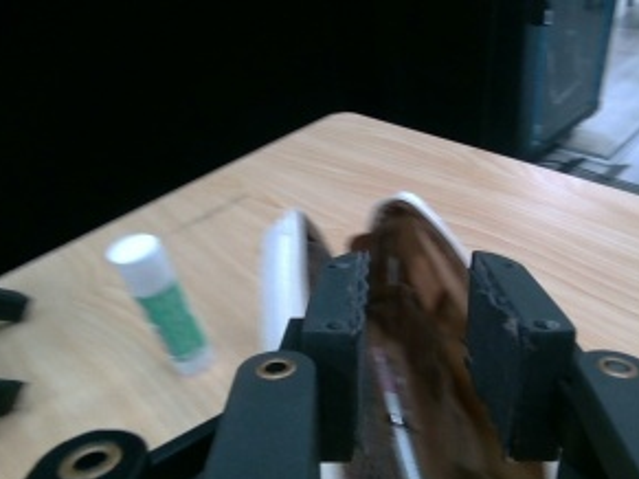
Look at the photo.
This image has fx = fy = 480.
Query: How wide must the gripper open to fit around the white glue stick? [m]
Result: That'd be about 0.02m.
Query: Before the grasp: does the green label fit within a 0.008m grip aperture? Return a boolean.
Result: False
Query: How far is the white glue stick at (135, 253) to the green label at (165, 306)? [m]
Result: Approximately 0.04m.
